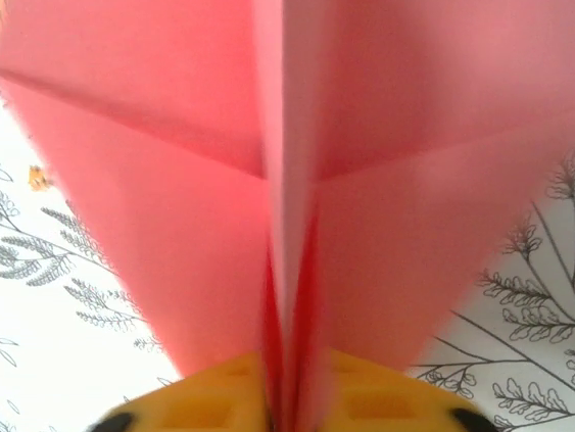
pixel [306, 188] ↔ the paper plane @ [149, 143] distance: 1.5 inches
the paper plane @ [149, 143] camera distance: 3.7 inches
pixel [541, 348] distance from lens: 3.7 inches
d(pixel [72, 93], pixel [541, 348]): 5.0 inches
